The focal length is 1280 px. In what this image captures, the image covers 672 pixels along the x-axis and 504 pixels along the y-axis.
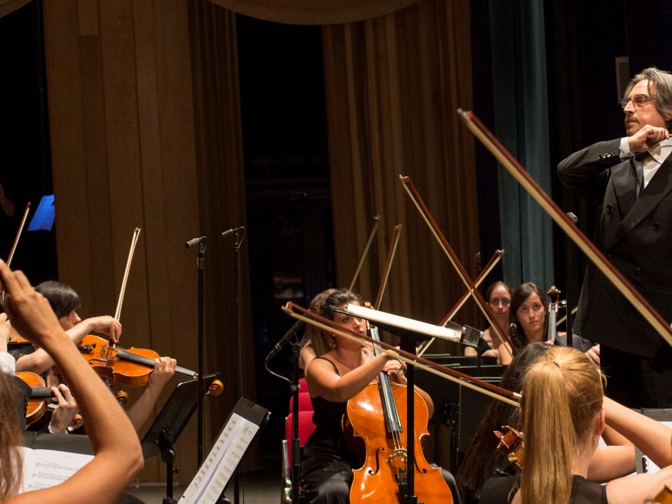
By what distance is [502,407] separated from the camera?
9.94 feet

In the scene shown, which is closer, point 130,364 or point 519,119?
point 130,364

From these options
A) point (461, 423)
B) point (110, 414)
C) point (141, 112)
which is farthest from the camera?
point (141, 112)

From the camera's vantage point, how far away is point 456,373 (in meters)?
3.56

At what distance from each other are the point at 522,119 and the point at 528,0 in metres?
0.62

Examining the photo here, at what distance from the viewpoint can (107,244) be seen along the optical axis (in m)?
7.66

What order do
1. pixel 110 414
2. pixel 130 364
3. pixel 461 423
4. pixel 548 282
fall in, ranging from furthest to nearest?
1. pixel 548 282
2. pixel 130 364
3. pixel 461 423
4. pixel 110 414

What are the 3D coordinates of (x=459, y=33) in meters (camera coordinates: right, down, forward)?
(0.74, -1.30, 7.64)

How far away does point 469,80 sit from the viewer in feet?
25.0

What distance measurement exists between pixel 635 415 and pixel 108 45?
5.86m

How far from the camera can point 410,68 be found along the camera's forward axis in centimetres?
788

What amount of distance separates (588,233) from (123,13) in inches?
136

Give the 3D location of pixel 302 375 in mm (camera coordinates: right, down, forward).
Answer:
(-162, 605, 6277)

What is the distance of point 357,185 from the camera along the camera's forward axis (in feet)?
25.7

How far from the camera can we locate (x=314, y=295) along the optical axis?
29.0ft

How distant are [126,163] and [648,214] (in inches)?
180

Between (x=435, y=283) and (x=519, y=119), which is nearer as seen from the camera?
(x=519, y=119)

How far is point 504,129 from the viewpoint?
6572 millimetres

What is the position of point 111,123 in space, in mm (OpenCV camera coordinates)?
(-1290, -739, 7601)

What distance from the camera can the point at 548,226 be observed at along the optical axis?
6507 millimetres

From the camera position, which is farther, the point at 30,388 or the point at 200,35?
the point at 200,35

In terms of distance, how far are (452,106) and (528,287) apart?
2469 mm

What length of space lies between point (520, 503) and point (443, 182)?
18.7ft
